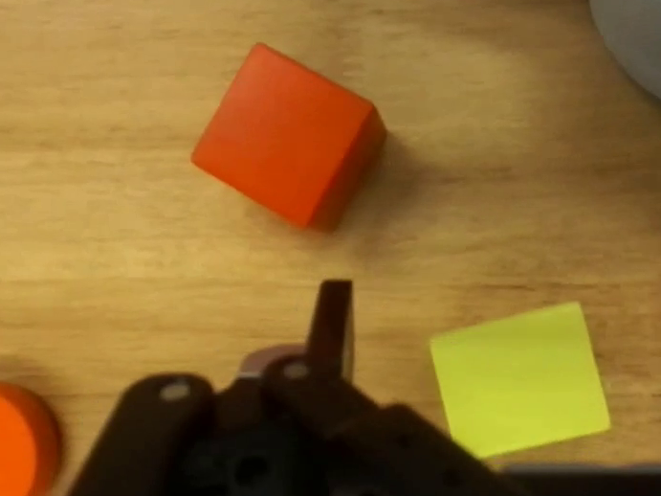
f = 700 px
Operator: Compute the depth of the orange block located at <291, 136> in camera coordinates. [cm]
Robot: 15.9
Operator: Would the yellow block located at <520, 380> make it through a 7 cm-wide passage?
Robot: yes
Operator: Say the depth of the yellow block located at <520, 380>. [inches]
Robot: 6.0
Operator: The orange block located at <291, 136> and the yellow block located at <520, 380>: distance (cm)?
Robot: 7.4
